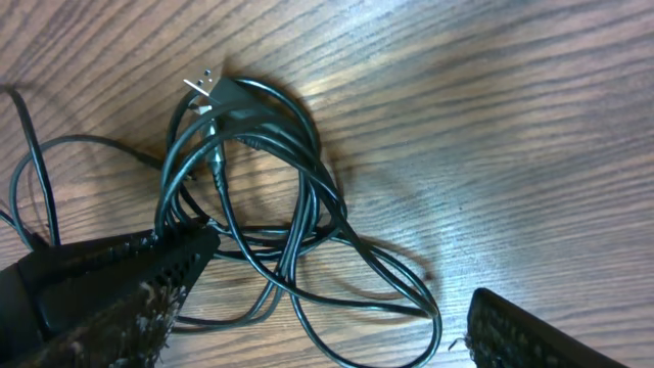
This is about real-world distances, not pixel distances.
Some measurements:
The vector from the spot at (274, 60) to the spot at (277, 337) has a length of 0.207 m.
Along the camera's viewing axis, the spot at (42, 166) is 0.234 m out.
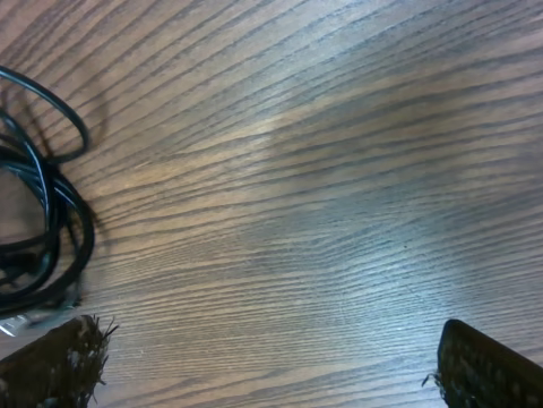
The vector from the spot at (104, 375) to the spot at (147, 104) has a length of 0.241 m.
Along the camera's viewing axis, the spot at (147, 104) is 0.207 m out.
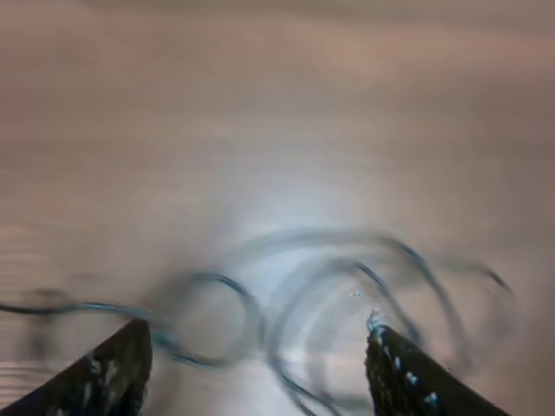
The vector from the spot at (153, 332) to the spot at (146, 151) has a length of 0.178 m.
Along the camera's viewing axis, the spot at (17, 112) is 0.373 m out.
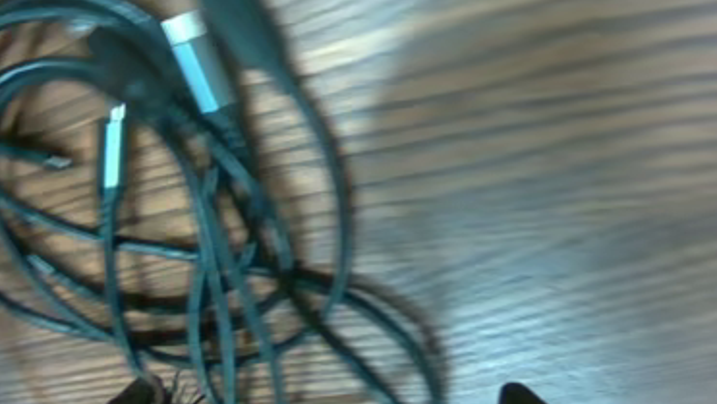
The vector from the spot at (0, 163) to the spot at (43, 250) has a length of 0.035 m.
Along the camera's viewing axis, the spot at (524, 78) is 0.172 m out.
